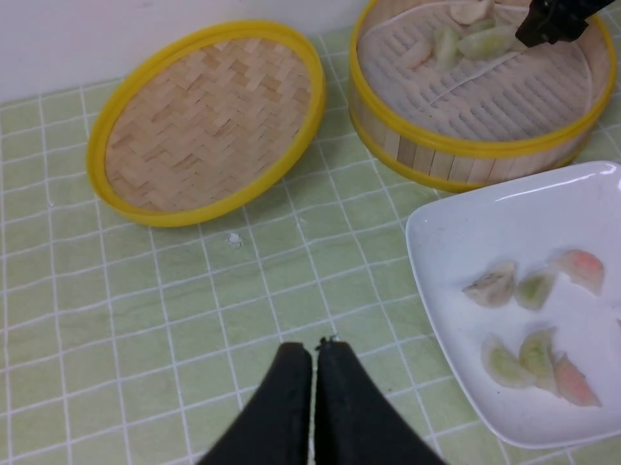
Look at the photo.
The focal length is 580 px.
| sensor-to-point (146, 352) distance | 20.1 inches. |
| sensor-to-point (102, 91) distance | 26.6 inches. |
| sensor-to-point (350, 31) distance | 27.8 inches. |
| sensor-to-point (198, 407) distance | 19.1 inches. |
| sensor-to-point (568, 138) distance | 21.2 inches. |
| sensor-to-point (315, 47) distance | 27.4 inches. |
